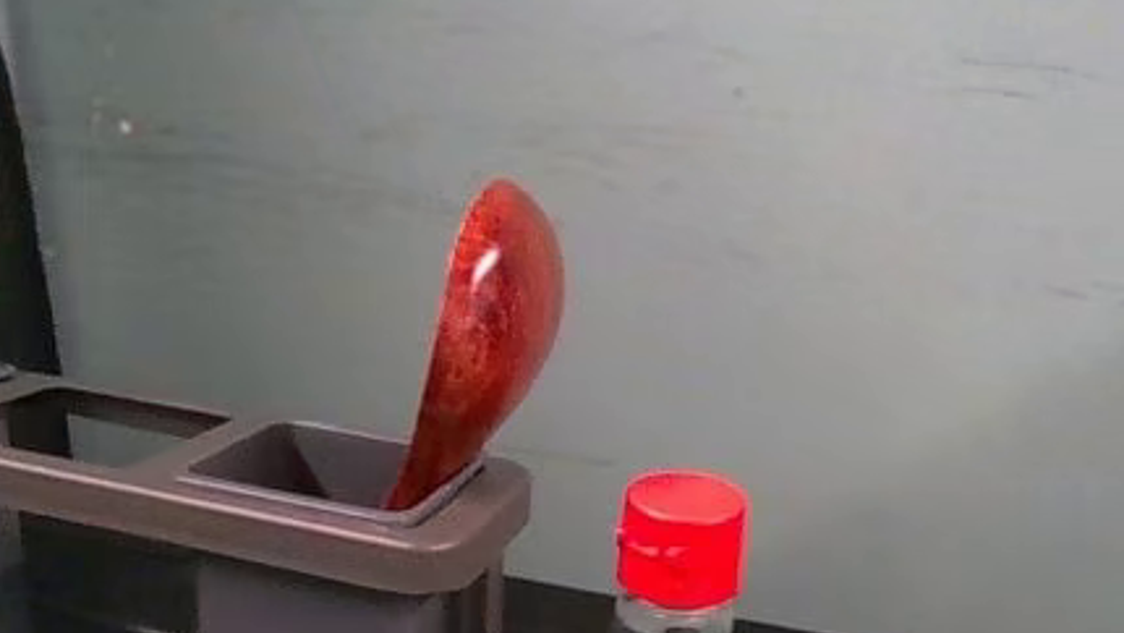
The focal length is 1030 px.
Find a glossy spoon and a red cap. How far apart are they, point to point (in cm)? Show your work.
Glossy spoon: at (503, 304), depth: about 22.1 cm
Red cap: at (683, 519), depth: about 22.4 cm
Difference across the image: about 6.0 cm
Depth difference = 22.4 - 22.1 = 0.3 cm
Total distance = sqrt(difference across the image^2 + depth difference^2) = sqrt(6.0^2 + 0.3^2) = 6.0 cm
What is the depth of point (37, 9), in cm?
82.9
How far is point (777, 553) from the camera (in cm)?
84.7
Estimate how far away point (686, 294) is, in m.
0.791
